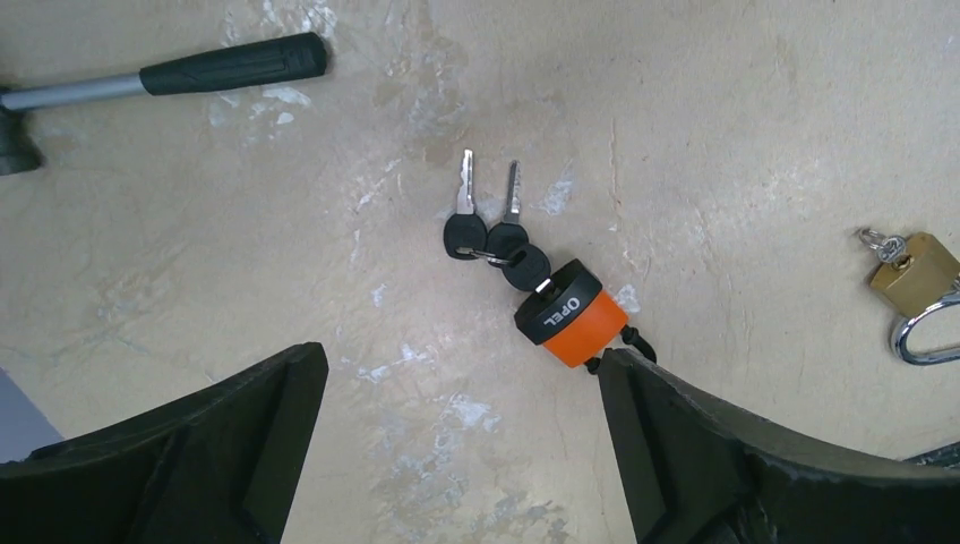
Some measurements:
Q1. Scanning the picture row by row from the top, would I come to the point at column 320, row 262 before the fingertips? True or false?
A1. true

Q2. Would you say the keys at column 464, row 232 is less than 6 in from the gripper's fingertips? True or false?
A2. true

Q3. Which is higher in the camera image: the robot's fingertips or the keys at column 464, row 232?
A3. the keys at column 464, row 232

